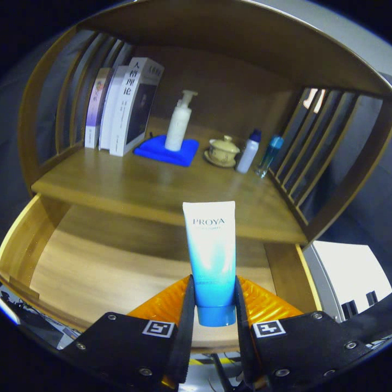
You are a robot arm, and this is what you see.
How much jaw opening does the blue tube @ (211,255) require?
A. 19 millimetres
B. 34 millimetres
B
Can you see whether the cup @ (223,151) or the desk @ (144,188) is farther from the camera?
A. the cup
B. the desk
A
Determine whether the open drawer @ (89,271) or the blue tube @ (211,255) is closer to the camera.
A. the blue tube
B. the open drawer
A
